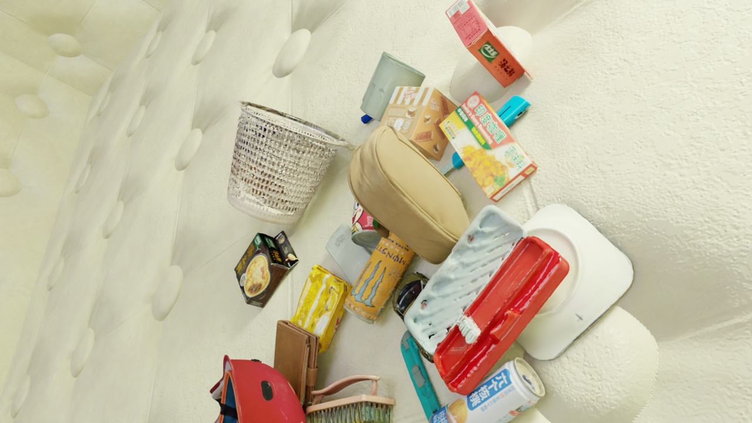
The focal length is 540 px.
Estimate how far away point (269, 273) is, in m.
1.056
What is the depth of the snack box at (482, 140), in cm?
78.1
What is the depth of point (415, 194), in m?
0.699
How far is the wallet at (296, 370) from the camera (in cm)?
87.8
